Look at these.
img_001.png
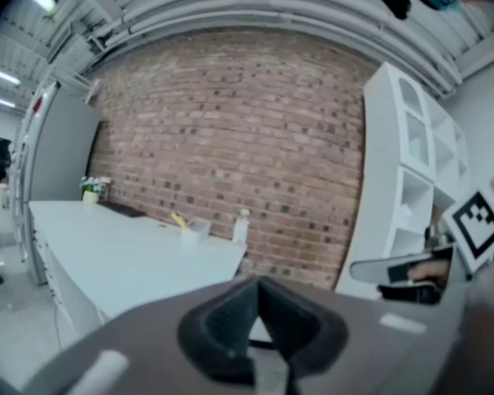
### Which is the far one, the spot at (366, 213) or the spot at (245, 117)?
spot at (245, 117)

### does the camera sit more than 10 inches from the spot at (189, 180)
Yes.

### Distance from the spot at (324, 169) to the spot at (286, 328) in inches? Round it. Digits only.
32

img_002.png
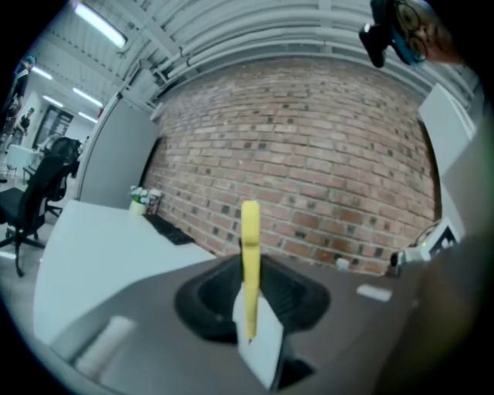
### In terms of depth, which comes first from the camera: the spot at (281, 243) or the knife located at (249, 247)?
knife located at (249, 247)

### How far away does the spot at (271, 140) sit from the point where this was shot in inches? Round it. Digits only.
21

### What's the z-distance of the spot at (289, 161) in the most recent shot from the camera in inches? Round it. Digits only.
19

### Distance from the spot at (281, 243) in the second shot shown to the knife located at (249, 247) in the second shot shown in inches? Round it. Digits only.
15

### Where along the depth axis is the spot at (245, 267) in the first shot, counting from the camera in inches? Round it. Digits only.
29

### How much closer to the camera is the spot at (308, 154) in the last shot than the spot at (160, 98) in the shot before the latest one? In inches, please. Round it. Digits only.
15

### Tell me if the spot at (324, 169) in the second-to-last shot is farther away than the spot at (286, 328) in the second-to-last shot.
Yes.

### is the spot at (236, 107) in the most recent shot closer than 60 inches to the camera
Yes.

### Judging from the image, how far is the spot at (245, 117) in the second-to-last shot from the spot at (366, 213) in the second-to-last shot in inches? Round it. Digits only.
33

